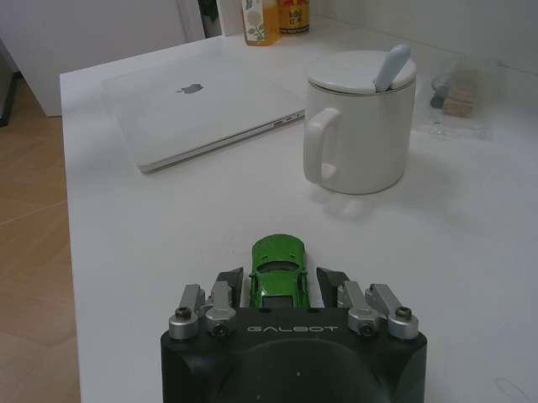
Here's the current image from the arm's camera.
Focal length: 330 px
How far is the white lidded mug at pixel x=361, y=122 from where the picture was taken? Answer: 23.4 cm
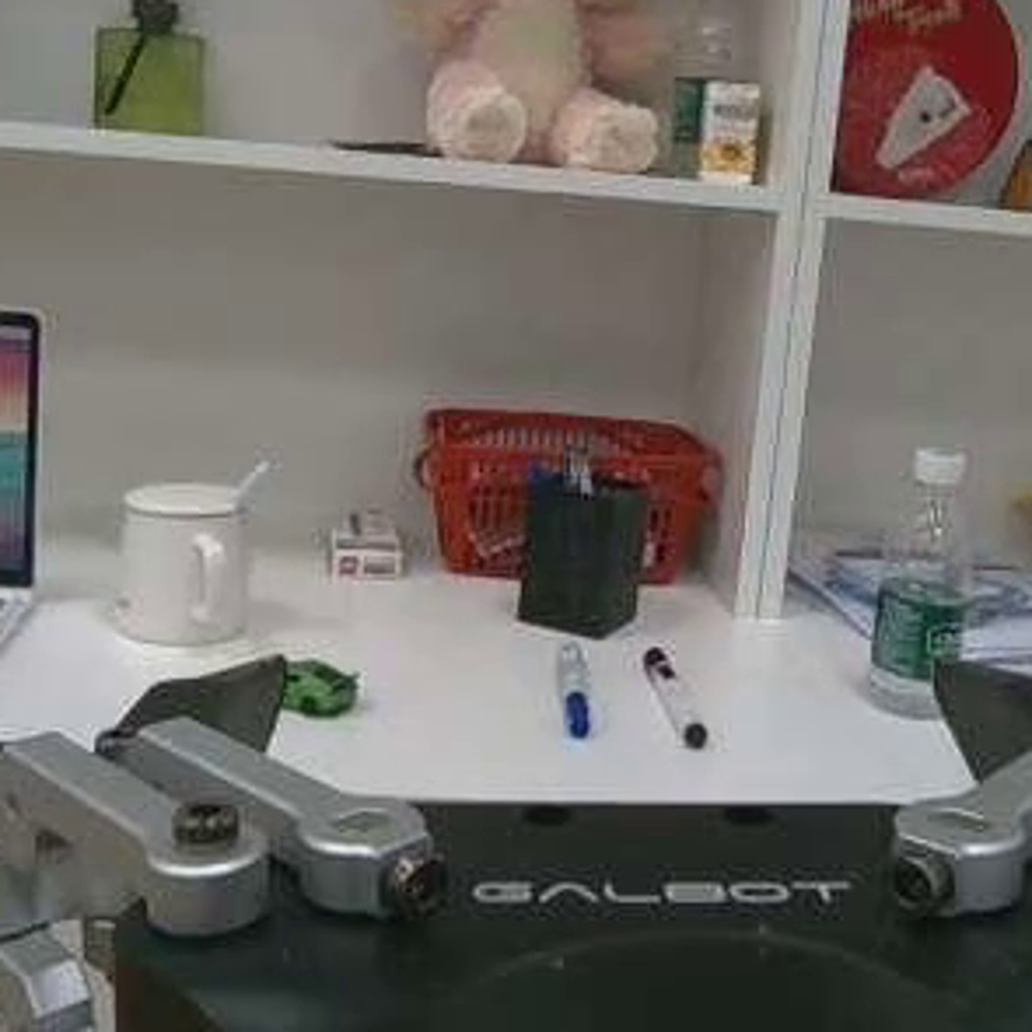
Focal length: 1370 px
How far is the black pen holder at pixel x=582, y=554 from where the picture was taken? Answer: 98.6 cm
